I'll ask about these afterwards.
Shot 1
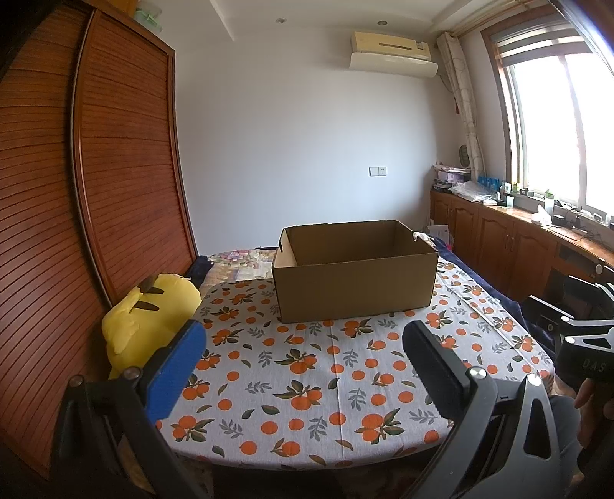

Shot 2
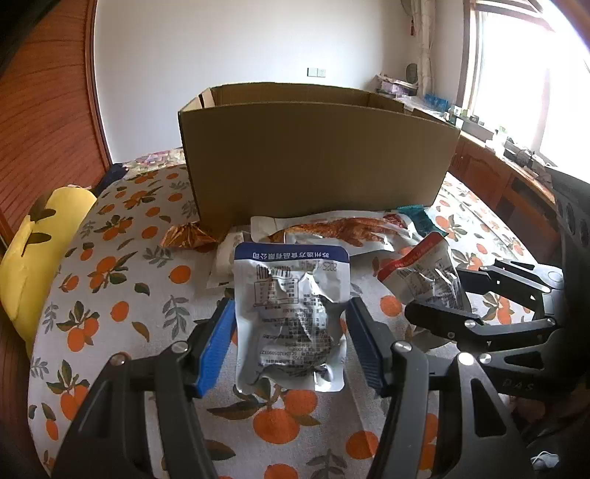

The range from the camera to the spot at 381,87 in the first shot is 176 centimetres.
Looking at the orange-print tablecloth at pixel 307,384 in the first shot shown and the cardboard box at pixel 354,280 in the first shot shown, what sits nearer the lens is the orange-print tablecloth.
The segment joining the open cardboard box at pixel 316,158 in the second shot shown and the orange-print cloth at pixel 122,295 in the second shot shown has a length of 21 centimetres.
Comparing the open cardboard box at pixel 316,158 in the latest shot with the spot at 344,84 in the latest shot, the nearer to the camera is the open cardboard box at pixel 316,158 in the latest shot.
